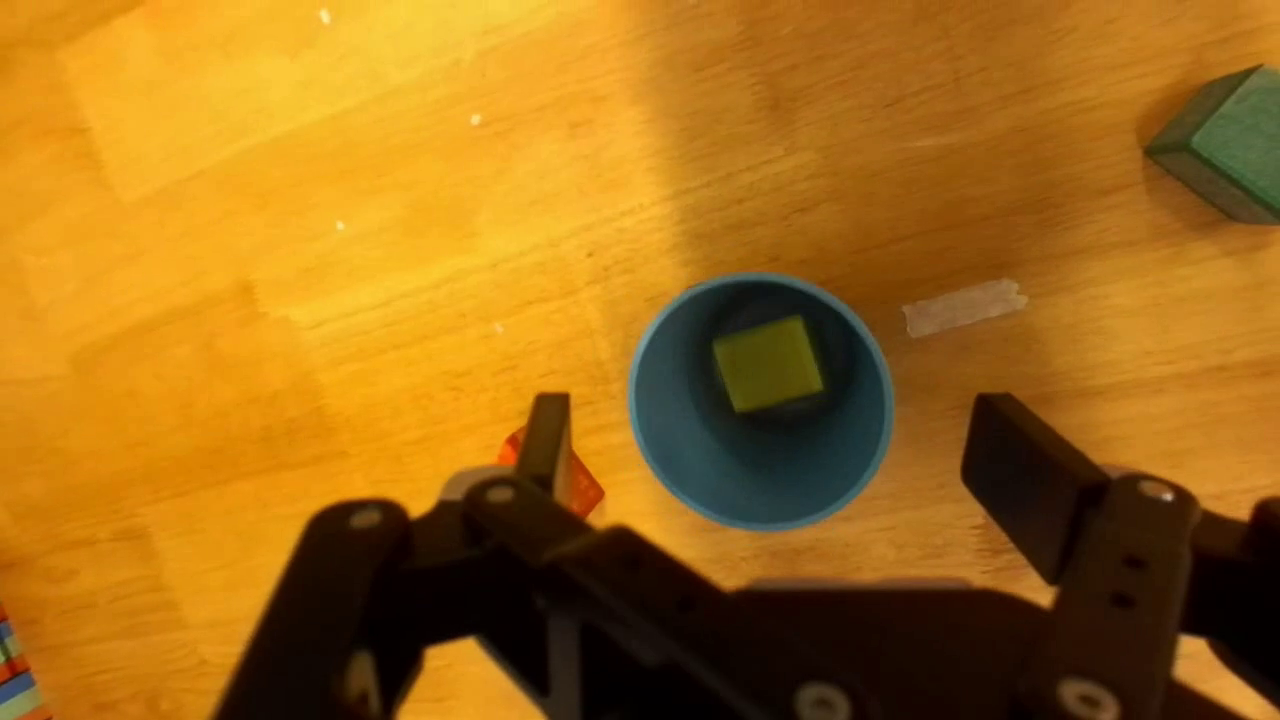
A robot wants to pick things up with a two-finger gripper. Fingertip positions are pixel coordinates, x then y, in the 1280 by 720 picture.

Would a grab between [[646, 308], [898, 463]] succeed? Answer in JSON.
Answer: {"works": true}

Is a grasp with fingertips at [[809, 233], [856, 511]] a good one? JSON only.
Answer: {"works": true}

